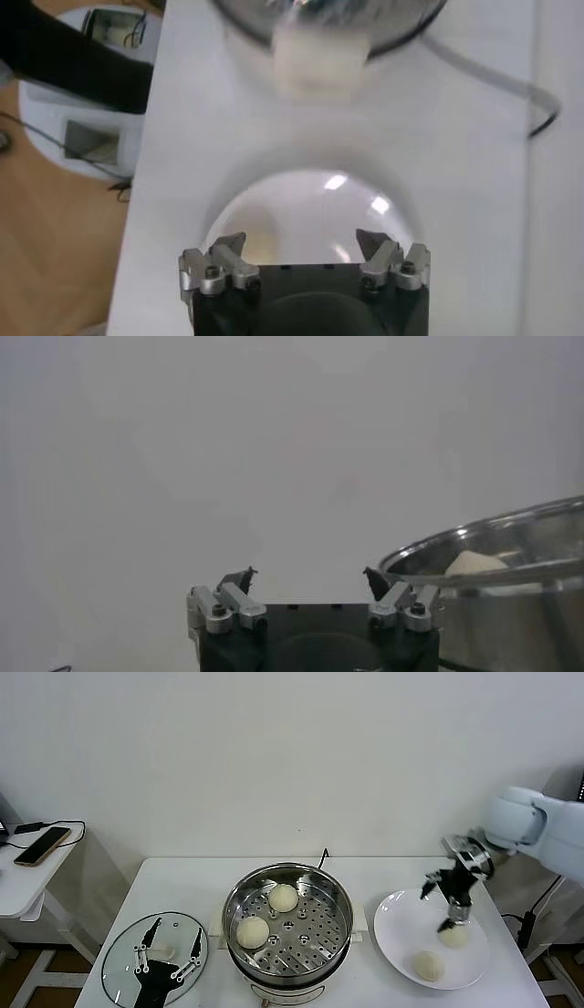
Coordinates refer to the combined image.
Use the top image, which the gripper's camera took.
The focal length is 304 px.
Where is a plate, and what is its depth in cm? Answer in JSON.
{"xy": [310, 196], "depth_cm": 43.8}
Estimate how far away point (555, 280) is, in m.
0.465
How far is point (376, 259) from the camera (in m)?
0.167
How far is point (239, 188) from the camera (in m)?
0.447
